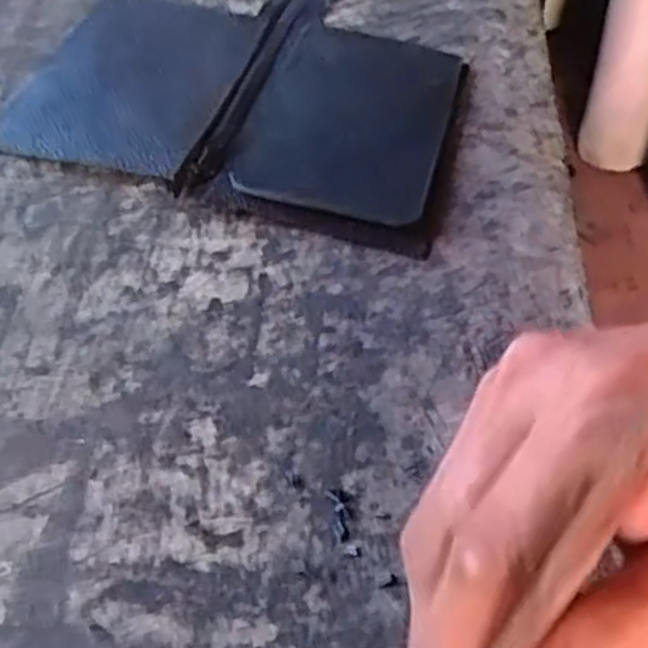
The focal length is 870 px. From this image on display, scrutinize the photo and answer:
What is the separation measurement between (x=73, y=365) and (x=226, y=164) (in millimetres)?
113

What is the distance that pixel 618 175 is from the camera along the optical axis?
64.74 inches

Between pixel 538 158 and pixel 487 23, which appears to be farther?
pixel 487 23

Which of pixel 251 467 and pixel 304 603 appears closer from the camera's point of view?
pixel 304 603

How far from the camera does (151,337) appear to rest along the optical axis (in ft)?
0.999

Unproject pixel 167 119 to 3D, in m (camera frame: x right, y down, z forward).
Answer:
(-0.069, -0.090, 0.375)

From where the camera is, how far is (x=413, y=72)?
411 mm

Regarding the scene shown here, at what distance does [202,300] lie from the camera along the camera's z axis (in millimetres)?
318

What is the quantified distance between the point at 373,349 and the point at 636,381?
0.134 metres

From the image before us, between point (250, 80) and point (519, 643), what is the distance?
289mm

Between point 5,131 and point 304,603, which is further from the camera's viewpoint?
point 5,131

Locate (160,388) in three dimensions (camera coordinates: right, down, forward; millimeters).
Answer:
(-55, 22, 291)

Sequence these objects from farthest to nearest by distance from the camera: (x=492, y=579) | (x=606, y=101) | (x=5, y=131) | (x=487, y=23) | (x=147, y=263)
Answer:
(x=606, y=101) > (x=487, y=23) > (x=5, y=131) > (x=147, y=263) > (x=492, y=579)

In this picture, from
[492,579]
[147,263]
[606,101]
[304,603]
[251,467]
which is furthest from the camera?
[606,101]

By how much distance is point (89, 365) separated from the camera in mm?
295

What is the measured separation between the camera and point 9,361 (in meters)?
0.294

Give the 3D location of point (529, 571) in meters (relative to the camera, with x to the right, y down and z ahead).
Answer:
(0.041, 0.050, 0.179)

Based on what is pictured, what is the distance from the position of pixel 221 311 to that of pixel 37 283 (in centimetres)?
7.0

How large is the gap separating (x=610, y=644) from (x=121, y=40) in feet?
1.134

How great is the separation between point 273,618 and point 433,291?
139 millimetres

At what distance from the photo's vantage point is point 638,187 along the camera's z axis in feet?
5.342

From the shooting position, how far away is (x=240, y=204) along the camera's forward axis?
34.6cm

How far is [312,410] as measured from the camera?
29.1 cm
